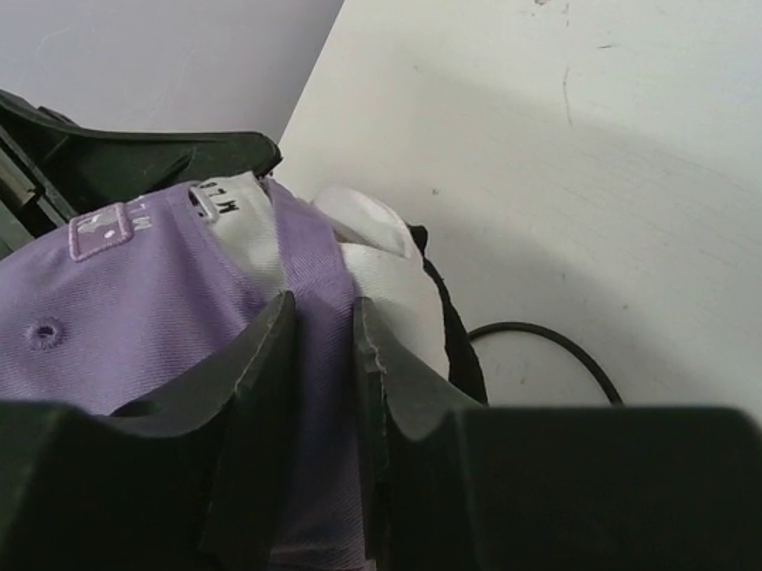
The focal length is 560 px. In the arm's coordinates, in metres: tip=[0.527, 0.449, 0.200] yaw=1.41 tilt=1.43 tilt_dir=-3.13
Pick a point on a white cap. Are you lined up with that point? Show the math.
White cap: pixel (390, 274)
Spot straight below the gripper: (638, 395)
Gap right in the image ≈ 0.014 m (as if seen from straight overhead; perspective puts the point's pixel left of the landing spot)
Gap up in the image ≈ 0.009 m
Image right, in the arm's axes = (cos(yaw), sin(yaw)) = (cos(1.41), sin(1.41)) = (0.160, 0.987)
Image up, in the arm's axes = (-sin(yaw), cos(yaw)) = (-0.987, 0.160)
Move = gap right × image right + gap up × image up = 0.014 × (0.160, 0.987) + 0.009 × (-0.987, 0.160) = (-0.007, 0.015) m
Goal = tip + move = (0.527, 0.449) + (-0.007, 0.015) = (0.520, 0.464) m
Distance to move = √((-0.007)² + 0.015²) = 0.017 m
Lined up (within 0.02 m)? 0.017 < 0.02, so yes
